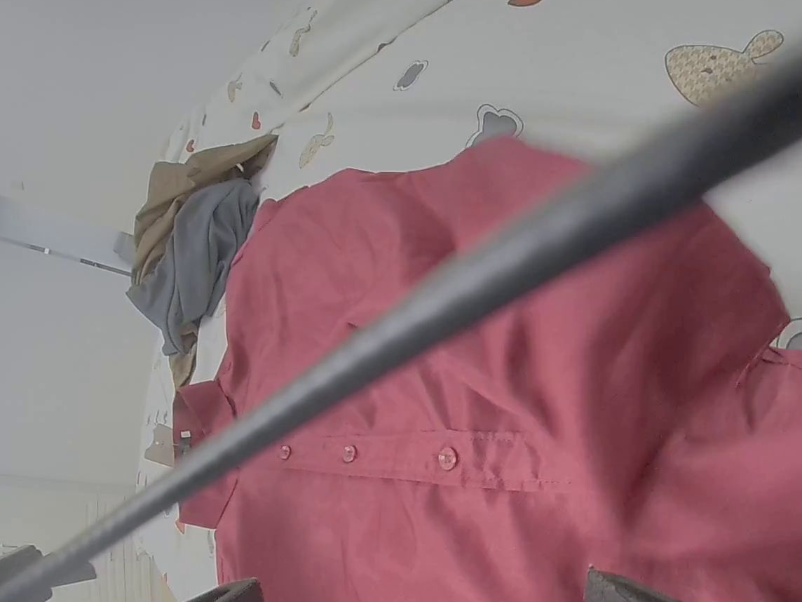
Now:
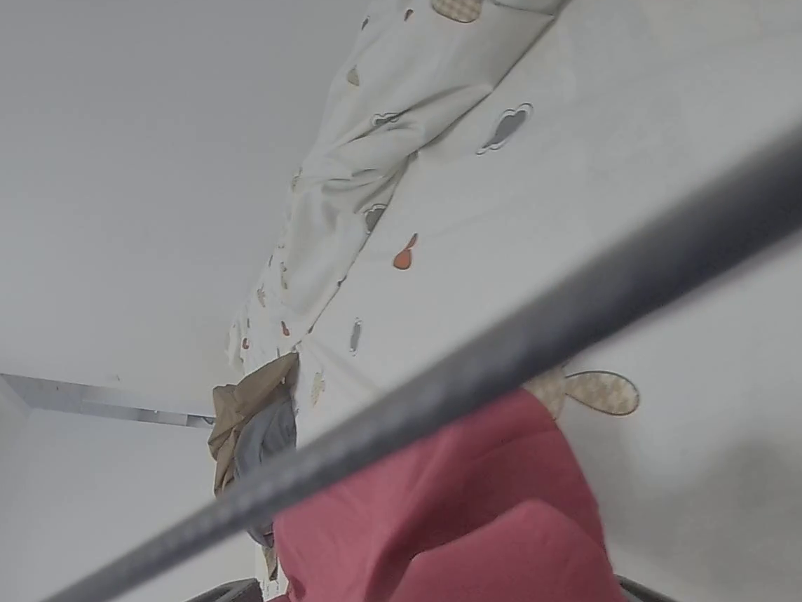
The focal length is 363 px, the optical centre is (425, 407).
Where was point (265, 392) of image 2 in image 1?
[224, 166]
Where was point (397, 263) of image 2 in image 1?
[516, 2]
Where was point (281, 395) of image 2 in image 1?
[241, 177]
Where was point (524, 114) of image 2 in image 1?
out of view
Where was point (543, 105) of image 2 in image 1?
out of view
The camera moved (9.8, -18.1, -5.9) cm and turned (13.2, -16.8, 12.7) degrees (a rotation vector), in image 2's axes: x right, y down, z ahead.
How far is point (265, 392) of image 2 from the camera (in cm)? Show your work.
Same point in image 1: (224, 166)
Lens distortion: too large to triangulate
Depth ≈ 72.8 cm
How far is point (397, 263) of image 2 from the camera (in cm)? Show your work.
Same point in image 1: (516, 2)
Lens distortion: too large to triangulate
Depth ≈ 32.2 cm
